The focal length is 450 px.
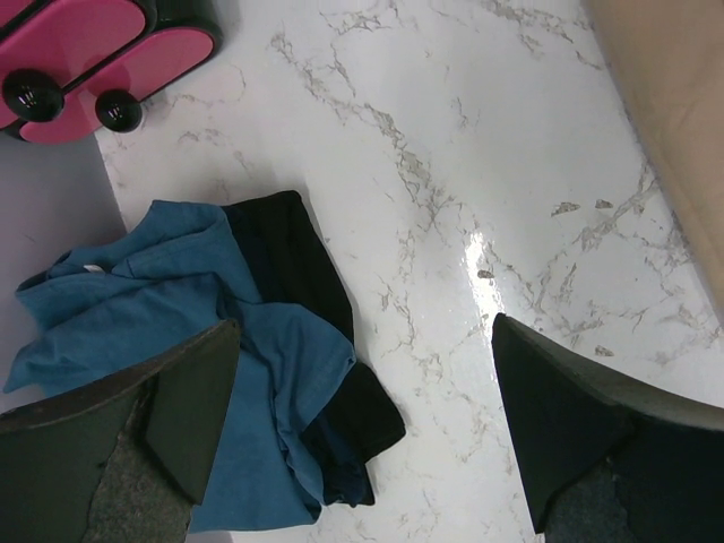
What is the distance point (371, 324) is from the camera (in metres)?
0.324

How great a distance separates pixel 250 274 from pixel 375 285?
86mm

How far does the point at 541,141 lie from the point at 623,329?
0.405ft

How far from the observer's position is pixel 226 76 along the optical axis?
32.5 centimetres

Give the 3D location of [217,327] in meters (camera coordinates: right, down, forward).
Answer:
(-0.046, 0.016, 0.134)

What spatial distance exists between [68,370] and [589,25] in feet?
1.323

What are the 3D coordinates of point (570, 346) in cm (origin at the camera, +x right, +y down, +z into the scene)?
(12.8, 4.6, 27.9)

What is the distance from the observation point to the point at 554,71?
25.2 cm

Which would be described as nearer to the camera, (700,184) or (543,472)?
(543,472)

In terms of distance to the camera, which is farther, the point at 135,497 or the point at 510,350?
the point at 510,350

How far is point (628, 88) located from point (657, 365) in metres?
0.162

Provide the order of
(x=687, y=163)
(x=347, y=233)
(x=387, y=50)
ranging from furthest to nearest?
(x=347, y=233)
(x=387, y=50)
(x=687, y=163)

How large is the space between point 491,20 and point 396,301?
0.606 ft

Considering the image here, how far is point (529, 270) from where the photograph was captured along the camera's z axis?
0.279m

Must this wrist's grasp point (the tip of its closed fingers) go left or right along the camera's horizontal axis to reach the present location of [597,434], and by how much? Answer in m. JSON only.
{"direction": "right", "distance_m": 0.044}

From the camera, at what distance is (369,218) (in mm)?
309

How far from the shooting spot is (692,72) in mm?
230

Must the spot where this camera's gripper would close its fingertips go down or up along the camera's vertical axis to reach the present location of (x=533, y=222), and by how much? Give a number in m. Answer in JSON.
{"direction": "up", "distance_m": 0.050}

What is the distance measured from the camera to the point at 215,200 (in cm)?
35.0

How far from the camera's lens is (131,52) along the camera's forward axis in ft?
0.924

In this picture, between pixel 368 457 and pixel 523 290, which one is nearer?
pixel 523 290

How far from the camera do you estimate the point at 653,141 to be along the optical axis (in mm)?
242

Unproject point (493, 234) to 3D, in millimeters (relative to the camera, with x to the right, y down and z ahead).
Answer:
(80, -24, 282)

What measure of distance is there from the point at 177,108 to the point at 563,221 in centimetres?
29.6

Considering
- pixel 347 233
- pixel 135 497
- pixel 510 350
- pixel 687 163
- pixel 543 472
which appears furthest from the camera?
pixel 347 233

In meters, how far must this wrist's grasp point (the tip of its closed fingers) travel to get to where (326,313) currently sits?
0.166

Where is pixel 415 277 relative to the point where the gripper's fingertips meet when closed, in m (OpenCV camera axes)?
(0.034, -0.015, 0.156)
